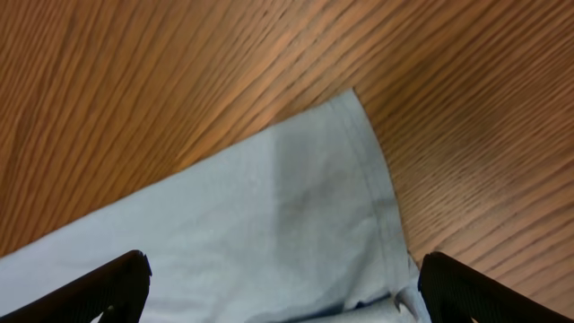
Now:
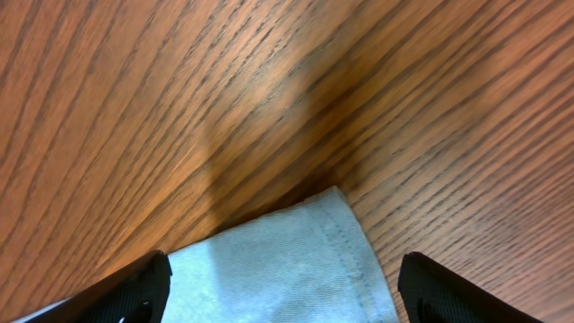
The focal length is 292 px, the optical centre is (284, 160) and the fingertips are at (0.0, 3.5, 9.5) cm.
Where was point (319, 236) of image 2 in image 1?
[340, 129]
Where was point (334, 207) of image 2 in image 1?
[350, 104]
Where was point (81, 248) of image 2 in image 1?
[167, 143]
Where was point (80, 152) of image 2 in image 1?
[174, 68]
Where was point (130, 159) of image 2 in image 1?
[209, 72]
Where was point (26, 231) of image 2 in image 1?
[131, 129]
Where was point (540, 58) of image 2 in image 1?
out of view
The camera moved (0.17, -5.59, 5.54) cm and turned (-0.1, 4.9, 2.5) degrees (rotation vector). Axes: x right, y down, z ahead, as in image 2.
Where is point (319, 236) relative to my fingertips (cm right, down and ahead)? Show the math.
Match in image 1: (340, 129)
Lens distortion: small
Corrected for the turn = (340, 129) rotated by (0.1, -4.9, -2.5) degrees = (313, 127)
Disparity in y = 127 - 236 = -109 px
Pixels from centre = 127 - 160 = -33 px
Depth = (focal length * move down - pixels from centre * move ahead) / disparity = (292 * (-5.59) - (-33) * 5.54) / (-109) = (-1632.28 - (-182.82)) / (-109) = -1449.46 / (-109) = 13.3 cm
Right of the camera = (x - centre x) * depth / focal length = (319 - 284) * 13.3 / 292 = 1.6 cm
Down from the camera = (y - centre y) * depth / focal length = (236 - 160) * 13.3 / 292 = 3.5 cm
Offset = (right, down, depth) - fingertips = (1.6, 3.5, 13.3) - (0.0, 3.5, 9.5) = (1.6, 0.0, 3.8) cm
If I closed now, would that point be between the fingertips? no
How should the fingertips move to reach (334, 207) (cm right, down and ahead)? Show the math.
Match in image 1: (350, 104)
Lens distortion: small
Corrected for the turn = (350, 104) rotated by (0.1, -4.9, -2.5) degrees = (322, 102)
Disparity in y = 102 - 207 = -105 px
Pixels from centre = 102 - 160 = -58 px
Depth = (focal length * move down - pixels from centre * move ahead) / disparity = (292 * (-5.59) - (-58) * 5.54) / (-105) = (-1632.28 - (-321.32)) / (-105) = -1310.96 / (-105) = 12.5 cm
Right of the camera = (x - centre x) * depth / focal length = (334 - 284) * 12.5 / 292 = 2.1 cm
Down from the camera = (y - centre y) * depth / focal length = (207 - 160) * 12.5 / 292 = 2.0 cm
Offset = (right, down, depth) - fingertips = (2.1, 2.0, 12.5) - (0.0, 3.5, 9.5) = (2.1, -1.5, 3.0) cm
If I closed now, would that point be between the fingertips? no
